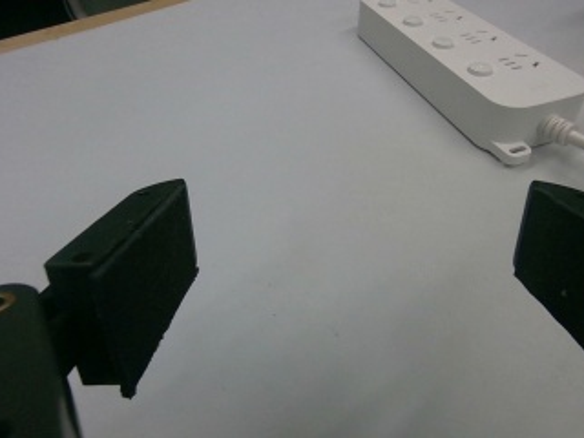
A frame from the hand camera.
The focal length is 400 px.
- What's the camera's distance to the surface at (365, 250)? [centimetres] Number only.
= 19.3
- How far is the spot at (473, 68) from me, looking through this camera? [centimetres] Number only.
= 23.8
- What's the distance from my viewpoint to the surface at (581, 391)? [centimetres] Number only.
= 13.6
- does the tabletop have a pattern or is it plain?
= plain, with a few tiny specks
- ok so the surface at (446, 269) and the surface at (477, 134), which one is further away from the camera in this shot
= surface at (477, 134)
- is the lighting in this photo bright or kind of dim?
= it's kind of dim, with soft, muted light across the table.
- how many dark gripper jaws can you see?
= there are two, one on the left and one on the right.
